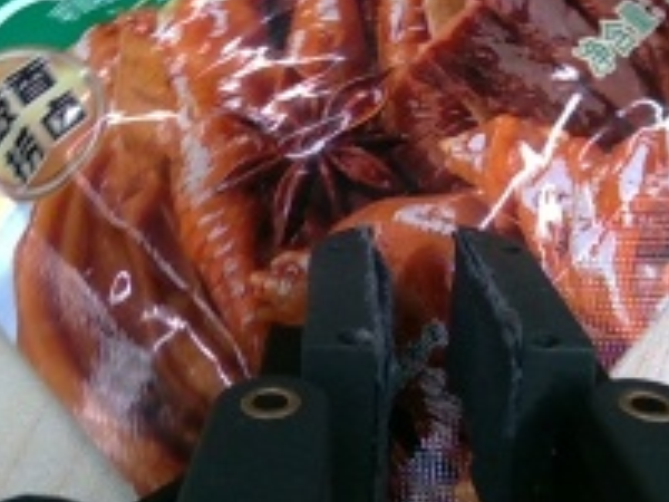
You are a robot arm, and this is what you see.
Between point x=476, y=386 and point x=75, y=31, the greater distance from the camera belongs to point x=75, y=31.
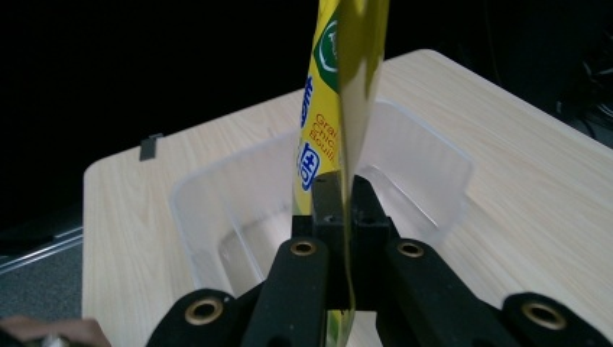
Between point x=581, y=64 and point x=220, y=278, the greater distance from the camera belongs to point x=581, y=64.
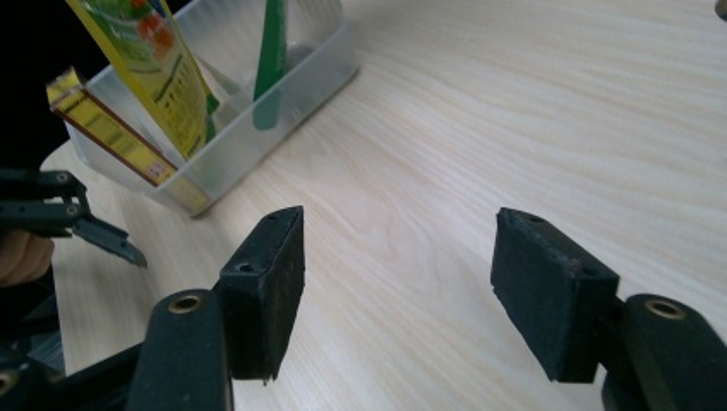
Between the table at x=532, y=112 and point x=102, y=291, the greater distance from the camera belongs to point x=102, y=291.
